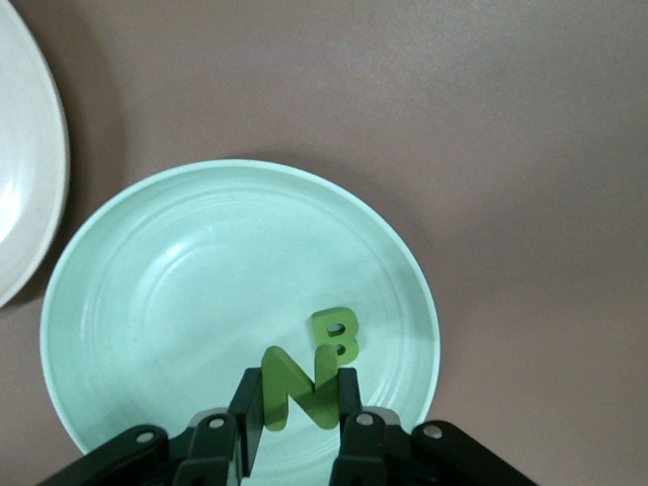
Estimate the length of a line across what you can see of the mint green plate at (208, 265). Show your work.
Physical size ~ 18.7 cm
Opposite edges: (42, 313), (427, 287)
Apparent size = sqrt((427 - 42)**2 + (313 - 287)**2) = 386 px
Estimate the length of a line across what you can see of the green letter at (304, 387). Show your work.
Physical size ~ 2.7 cm
Opposite edges: (262, 389), (336, 386)
Apparent size = sqrt((336 - 262)**2 + (389 - 386)**2) = 74 px
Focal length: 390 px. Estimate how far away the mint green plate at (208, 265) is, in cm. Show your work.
Distance = focal length * physical size / apparent size = 390 * 18.7 / 386 = 18.9 cm
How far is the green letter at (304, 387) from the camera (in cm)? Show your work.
Distance = focal length * physical size / apparent size = 390 * 2.7 / 74 = 14.2 cm
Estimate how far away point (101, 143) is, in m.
0.201
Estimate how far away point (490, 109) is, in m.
0.202
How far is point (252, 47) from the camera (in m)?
0.193
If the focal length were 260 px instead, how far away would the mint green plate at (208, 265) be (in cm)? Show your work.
Distance = focal length * physical size / apparent size = 260 * 18.7 / 386 = 12.6 cm
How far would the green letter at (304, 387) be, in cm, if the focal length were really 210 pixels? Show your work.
Distance = focal length * physical size / apparent size = 210 * 2.7 / 74 = 7.7 cm
